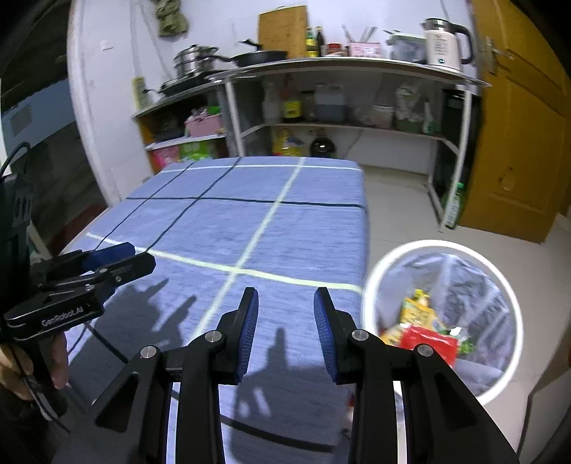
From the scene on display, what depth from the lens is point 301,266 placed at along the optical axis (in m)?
0.245

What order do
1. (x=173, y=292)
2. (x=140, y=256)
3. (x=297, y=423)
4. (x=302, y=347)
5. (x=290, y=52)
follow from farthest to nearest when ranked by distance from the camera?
(x=290, y=52)
(x=173, y=292)
(x=302, y=347)
(x=140, y=256)
(x=297, y=423)

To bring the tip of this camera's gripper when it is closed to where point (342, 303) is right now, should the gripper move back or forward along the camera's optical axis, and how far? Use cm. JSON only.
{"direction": "forward", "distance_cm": 7.1}

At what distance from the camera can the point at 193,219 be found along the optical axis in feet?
1.137

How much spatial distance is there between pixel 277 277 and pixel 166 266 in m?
0.155

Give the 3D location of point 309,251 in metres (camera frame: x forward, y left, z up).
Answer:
(0.262, -0.030, -0.014)

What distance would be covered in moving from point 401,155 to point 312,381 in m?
1.313

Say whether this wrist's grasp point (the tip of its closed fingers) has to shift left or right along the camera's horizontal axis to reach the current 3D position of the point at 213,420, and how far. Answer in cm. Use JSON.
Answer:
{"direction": "left", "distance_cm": 2.0}

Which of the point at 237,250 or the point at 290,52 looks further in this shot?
the point at 290,52

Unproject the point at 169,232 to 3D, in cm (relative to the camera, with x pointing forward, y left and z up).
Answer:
(32.5, 18.7, 1.1)

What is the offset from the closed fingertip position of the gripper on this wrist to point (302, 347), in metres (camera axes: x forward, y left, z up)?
(0.042, -0.014, -0.056)

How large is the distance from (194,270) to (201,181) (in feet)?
0.936

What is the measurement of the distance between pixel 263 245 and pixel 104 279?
0.642ft

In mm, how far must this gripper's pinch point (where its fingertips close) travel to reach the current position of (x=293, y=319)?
76

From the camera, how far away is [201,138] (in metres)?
0.965

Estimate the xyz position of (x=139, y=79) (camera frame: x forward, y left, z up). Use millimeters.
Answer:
(823, 866, 953)

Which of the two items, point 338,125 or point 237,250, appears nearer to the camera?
point 237,250

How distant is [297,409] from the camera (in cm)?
13.0

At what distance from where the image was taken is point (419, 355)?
0.200ft

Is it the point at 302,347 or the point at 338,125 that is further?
the point at 338,125

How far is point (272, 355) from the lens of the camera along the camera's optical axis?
6.64 inches

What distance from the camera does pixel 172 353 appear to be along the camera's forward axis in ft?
0.227

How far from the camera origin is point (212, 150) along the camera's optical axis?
1.079 meters

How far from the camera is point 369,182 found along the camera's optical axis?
1.245 meters

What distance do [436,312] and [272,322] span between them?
0.296 metres

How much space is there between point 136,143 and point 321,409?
1.524m

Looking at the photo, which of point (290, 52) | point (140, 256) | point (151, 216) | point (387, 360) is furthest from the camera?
point (290, 52)
